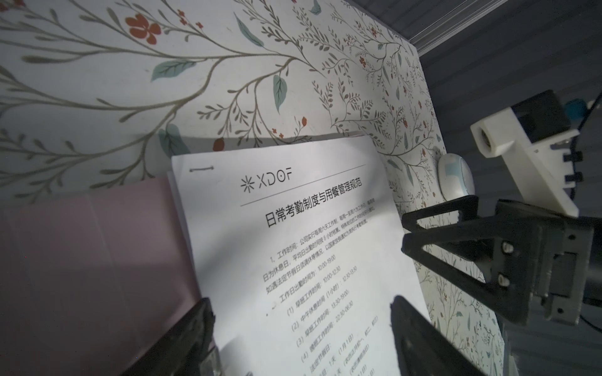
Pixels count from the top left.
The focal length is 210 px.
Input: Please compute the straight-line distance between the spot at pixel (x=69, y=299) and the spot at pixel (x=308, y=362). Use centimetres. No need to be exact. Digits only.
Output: 13
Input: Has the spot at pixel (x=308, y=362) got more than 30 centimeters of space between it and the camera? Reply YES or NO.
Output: NO
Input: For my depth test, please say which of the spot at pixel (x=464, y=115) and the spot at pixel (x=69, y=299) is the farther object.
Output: spot at pixel (x=464, y=115)
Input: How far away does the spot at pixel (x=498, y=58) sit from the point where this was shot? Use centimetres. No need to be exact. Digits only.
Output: 47
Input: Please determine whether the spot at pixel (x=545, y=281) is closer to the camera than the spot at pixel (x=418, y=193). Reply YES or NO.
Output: YES
